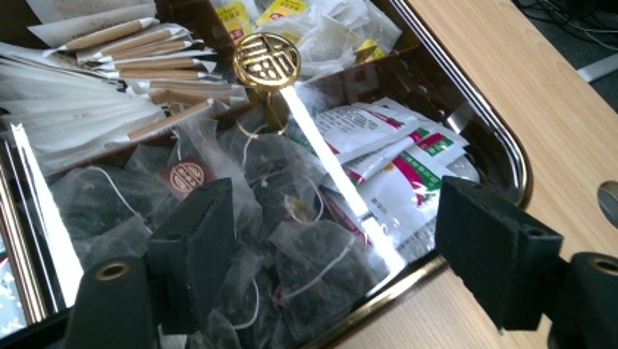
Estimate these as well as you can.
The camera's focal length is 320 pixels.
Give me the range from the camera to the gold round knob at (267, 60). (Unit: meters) The camera sees the gold round knob at (267, 60) at a depth of 0.154 m.
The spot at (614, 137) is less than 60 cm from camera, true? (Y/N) Y
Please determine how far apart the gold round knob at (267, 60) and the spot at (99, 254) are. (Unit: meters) The 3D distance between the gold round knob at (267, 60) and the spot at (99, 254) comes to 0.114 m.
